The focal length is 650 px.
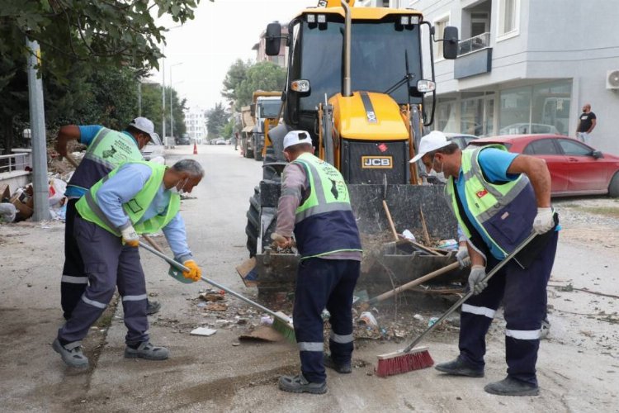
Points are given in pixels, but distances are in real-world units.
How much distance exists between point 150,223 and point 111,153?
36.3 inches

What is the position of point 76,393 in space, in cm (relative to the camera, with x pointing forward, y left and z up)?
(418, 149, -120)

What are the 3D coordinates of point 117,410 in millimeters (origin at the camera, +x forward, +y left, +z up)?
(3902, 1150, -1224)

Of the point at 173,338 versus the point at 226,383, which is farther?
the point at 173,338

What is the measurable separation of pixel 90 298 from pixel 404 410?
2.26m

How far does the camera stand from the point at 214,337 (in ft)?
17.5

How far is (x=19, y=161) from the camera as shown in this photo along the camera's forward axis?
46.0ft

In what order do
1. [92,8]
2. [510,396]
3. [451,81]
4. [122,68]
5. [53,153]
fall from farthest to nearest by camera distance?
[451,81] → [53,153] → [122,68] → [92,8] → [510,396]

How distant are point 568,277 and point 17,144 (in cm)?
1601

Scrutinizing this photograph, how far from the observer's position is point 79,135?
548 cm

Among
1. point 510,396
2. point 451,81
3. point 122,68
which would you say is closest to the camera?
point 510,396

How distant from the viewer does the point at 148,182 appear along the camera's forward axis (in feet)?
15.0

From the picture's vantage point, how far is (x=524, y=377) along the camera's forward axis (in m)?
4.11

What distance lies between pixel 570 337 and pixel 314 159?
2.73m

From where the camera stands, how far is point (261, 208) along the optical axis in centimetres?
636

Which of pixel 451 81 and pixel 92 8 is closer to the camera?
pixel 92 8

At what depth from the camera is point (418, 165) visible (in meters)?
6.76

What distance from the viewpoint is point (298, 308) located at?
13.8 ft

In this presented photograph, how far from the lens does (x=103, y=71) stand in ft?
21.0

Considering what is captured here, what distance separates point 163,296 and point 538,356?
3.66m

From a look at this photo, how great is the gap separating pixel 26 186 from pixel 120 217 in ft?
31.1

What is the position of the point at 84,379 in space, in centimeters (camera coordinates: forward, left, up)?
(442, 153, -117)

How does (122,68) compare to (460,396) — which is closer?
(460,396)
